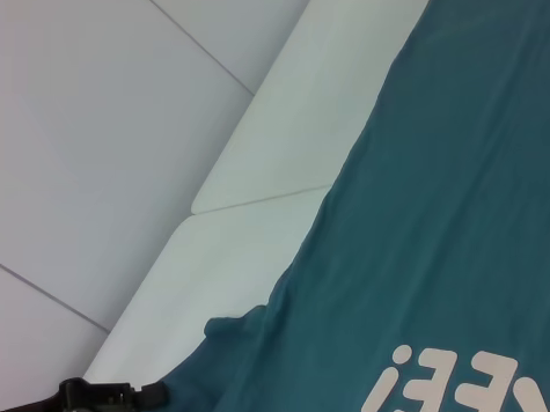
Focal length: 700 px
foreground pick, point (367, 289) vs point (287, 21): Point (367, 289).
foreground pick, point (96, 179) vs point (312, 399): Point (312, 399).
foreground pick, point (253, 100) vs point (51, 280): Point (51, 280).
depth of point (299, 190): 28.2 in.
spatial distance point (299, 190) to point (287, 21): 17.6 in.
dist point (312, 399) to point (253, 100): 25.0 in.
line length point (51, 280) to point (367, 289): 20.2 in.
